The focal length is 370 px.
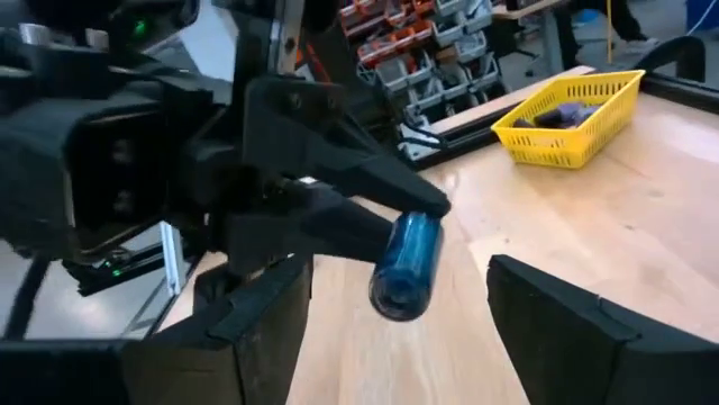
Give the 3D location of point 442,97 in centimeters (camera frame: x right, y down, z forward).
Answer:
(50.6, -66.6, 225.8)

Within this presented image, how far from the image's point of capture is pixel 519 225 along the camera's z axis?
1.216 ft

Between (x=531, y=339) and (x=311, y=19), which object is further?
(x=311, y=19)

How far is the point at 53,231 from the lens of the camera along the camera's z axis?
0.105 metres

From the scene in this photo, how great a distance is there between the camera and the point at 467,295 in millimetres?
321

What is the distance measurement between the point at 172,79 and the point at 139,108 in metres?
0.025

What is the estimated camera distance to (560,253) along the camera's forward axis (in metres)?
0.319

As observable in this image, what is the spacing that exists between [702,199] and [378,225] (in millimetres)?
331

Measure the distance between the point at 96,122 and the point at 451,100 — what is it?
233.9cm

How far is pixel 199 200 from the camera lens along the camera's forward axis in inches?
5.38

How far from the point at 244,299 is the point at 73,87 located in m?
0.091

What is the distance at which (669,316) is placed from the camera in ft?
0.777

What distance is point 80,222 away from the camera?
4.19 inches

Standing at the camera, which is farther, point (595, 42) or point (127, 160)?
point (595, 42)

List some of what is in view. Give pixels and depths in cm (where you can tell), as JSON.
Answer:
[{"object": "bottle", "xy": [403, 263], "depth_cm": 10.3}, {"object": "yellow bin", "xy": [573, 118]}]

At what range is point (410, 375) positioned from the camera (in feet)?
0.910

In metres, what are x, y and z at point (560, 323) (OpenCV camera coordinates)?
(0.039, 0.023, 0.070)

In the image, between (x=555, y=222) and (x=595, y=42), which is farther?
(x=595, y=42)
